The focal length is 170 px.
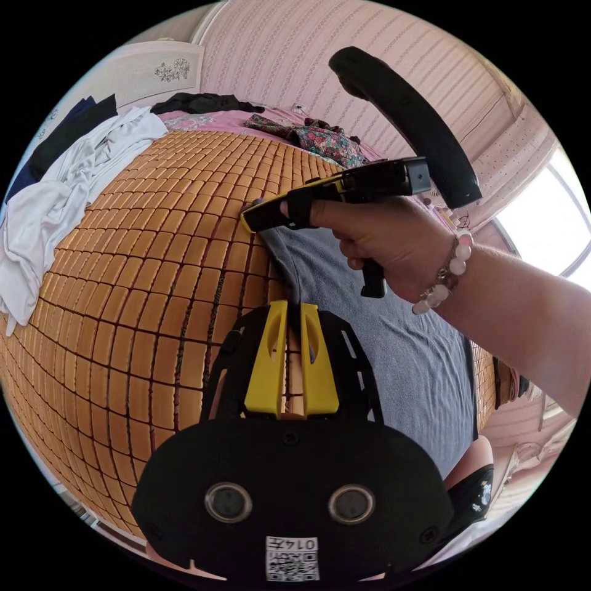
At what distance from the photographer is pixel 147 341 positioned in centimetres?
10.8

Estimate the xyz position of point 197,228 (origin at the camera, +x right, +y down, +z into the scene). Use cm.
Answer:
(-11.6, -8.4, 16.8)

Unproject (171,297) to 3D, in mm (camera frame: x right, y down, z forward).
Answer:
(-114, -3, 131)

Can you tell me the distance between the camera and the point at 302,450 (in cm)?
4.1

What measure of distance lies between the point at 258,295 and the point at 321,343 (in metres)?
0.095

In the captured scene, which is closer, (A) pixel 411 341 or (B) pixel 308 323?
(B) pixel 308 323

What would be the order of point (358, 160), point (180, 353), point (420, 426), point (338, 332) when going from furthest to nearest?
1. point (358, 160)
2. point (420, 426)
3. point (180, 353)
4. point (338, 332)

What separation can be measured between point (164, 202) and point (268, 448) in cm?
27.0

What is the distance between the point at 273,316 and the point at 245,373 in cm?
4.1

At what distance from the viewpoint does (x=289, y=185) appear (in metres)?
0.266

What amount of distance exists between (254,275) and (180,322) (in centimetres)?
8.4

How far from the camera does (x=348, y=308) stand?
194 mm

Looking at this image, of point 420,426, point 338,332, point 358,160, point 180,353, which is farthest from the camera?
point 358,160

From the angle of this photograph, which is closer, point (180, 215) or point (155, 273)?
point (155, 273)

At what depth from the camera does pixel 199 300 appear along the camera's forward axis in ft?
0.461

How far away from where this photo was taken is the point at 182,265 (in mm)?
147

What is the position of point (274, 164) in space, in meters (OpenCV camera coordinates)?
(-0.049, -0.277, 0.286)

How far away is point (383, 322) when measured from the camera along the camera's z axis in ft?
0.676

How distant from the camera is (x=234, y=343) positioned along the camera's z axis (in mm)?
83

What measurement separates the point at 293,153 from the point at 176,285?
0.439m

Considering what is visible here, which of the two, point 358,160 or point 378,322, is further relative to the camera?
point 358,160

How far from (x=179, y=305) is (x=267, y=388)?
0.385 feet

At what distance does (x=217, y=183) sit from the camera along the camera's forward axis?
0.678 feet
